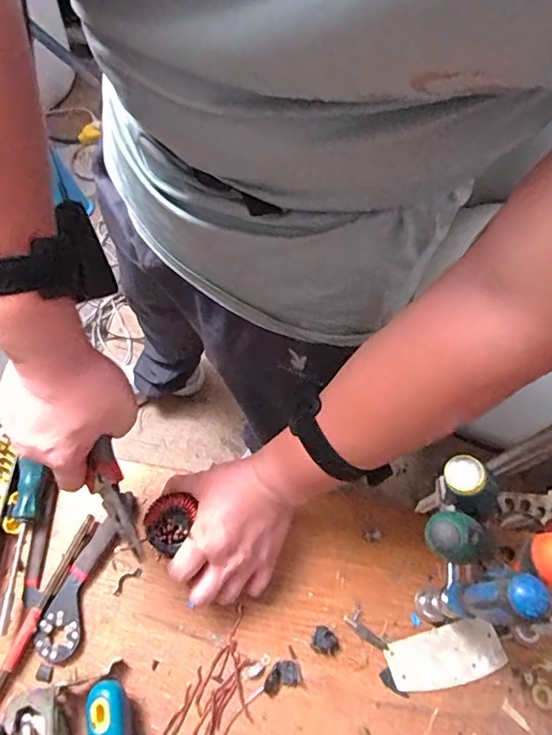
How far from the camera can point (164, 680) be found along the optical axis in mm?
434

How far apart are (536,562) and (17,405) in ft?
1.155

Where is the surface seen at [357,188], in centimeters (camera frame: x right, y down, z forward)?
(4.9, -10.9, 31.8)

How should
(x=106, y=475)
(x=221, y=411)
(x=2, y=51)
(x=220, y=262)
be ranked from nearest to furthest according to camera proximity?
(x=2, y=51) < (x=106, y=475) < (x=220, y=262) < (x=221, y=411)

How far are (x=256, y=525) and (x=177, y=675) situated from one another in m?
0.155

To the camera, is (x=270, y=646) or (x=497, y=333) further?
(x=270, y=646)

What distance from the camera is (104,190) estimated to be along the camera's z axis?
592 millimetres

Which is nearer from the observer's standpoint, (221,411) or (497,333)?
(497,333)

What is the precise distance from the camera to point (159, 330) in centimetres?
85.2

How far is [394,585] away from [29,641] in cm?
33.2

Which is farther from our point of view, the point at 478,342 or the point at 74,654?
the point at 74,654

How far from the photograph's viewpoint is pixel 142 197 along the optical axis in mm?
412

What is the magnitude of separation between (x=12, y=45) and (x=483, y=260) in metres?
0.269

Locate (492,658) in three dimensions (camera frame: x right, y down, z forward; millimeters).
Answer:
(187, 254, 458)

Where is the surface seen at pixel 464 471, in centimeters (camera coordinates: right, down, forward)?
(11.9, 6.7, 33.4)

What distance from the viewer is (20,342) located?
1.004 ft

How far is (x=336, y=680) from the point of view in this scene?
44.1 centimetres

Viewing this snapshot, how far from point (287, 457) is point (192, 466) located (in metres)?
0.874

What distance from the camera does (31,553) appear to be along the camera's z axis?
46.6 cm

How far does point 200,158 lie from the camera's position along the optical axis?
319mm

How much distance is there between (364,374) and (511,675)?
31.9 cm

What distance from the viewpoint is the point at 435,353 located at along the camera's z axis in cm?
29.4

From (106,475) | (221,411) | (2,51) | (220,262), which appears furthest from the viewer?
(221,411)
